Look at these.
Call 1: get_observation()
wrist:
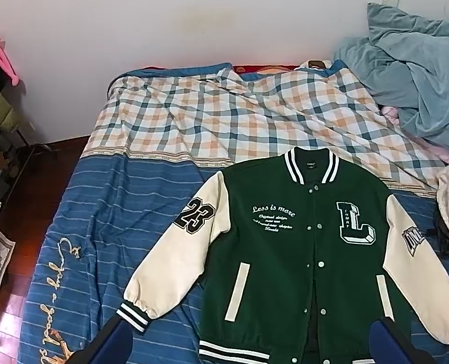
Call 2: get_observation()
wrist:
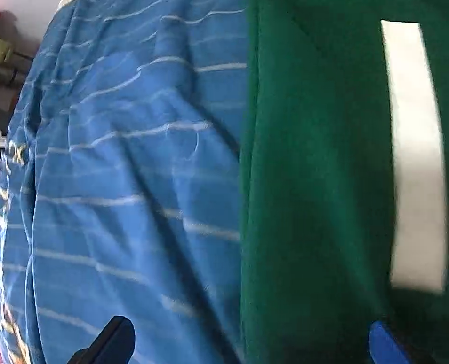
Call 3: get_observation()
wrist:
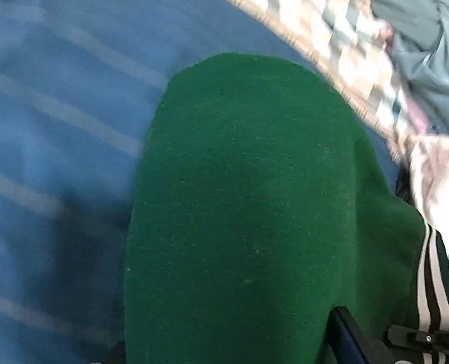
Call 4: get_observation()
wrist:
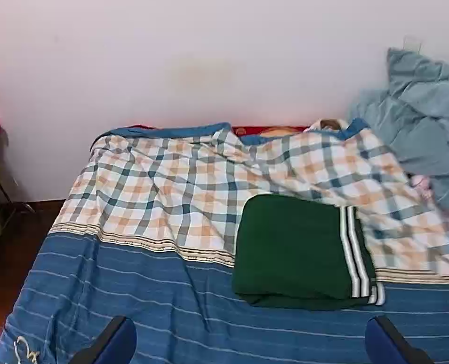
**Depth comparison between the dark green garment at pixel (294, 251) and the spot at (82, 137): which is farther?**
The spot at (82, 137).

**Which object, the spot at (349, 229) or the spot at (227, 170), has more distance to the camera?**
The spot at (227, 170).

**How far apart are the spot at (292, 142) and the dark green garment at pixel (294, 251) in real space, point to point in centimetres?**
42.9 cm.

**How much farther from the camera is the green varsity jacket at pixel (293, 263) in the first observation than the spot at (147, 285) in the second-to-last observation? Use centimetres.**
58.3 cm.

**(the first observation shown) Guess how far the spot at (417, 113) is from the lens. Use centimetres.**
76.2 cm.

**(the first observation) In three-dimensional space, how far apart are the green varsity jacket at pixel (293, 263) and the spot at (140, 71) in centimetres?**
108.9 cm.

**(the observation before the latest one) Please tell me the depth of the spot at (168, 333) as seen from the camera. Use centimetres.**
7.0 cm.

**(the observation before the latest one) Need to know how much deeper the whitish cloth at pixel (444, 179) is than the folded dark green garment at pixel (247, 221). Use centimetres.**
36.7 cm.

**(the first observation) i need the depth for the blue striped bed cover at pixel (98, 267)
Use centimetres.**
71.3 cm.

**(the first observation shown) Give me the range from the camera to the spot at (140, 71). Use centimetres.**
125.2 cm.

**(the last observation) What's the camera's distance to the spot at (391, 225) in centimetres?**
64.2 cm.

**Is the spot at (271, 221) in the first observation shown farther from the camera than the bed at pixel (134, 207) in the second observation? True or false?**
True.

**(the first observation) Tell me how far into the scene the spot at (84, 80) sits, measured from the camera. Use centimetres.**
135.7 cm.

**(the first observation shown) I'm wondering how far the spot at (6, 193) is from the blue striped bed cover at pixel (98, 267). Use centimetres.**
109.2 cm.

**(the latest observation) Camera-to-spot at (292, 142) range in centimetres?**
89.7 cm.

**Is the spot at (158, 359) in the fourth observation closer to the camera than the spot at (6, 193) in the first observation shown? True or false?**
True.

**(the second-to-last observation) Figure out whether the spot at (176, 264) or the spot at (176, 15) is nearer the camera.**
The spot at (176, 264).

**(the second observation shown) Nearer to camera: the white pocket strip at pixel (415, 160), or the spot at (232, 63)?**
The white pocket strip at pixel (415, 160).

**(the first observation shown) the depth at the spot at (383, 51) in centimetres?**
92.3 cm.

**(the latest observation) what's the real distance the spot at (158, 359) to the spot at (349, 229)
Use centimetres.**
49.8 cm.

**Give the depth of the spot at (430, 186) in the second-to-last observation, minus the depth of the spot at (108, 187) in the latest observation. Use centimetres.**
-43.0 cm.

